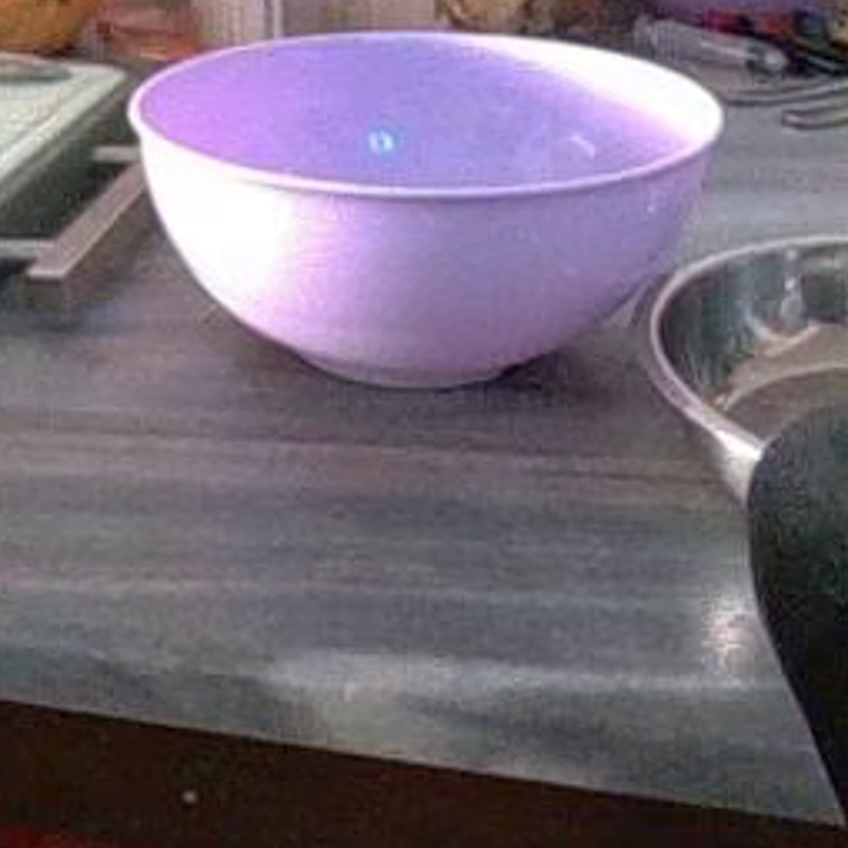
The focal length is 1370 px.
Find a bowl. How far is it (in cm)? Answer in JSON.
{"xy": [422, 198], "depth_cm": 26.5}
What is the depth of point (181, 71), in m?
0.358
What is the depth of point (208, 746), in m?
0.250
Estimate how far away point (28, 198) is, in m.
0.407
